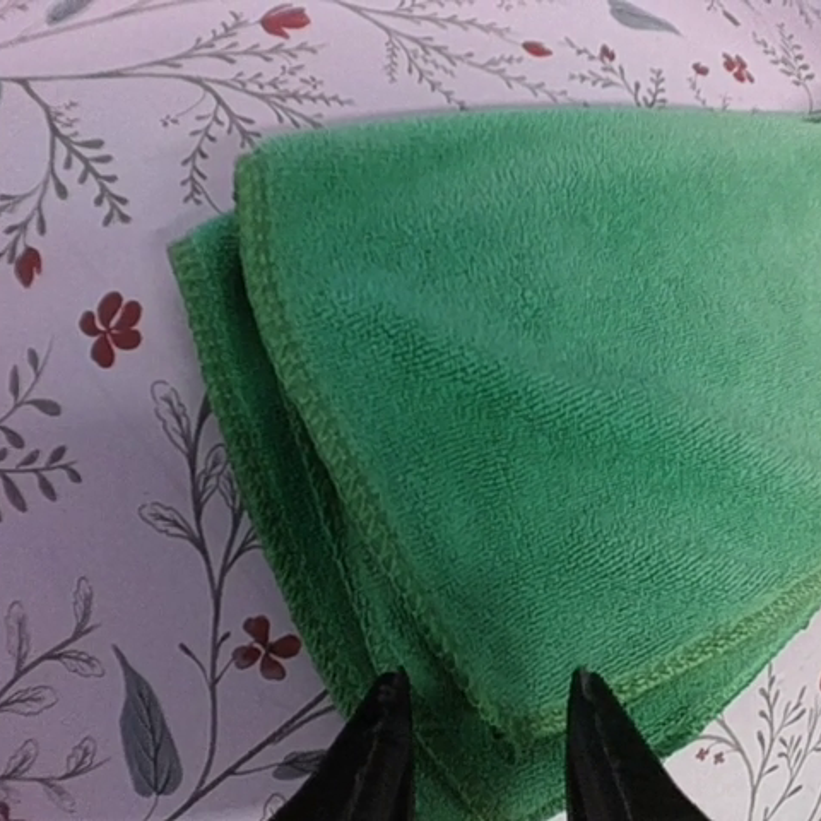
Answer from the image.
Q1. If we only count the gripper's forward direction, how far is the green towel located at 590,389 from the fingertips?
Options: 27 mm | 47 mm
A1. 47 mm

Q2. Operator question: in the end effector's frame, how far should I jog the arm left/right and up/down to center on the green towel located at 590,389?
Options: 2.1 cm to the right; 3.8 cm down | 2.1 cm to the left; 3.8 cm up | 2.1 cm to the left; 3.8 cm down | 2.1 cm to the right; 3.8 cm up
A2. 2.1 cm to the right; 3.8 cm up

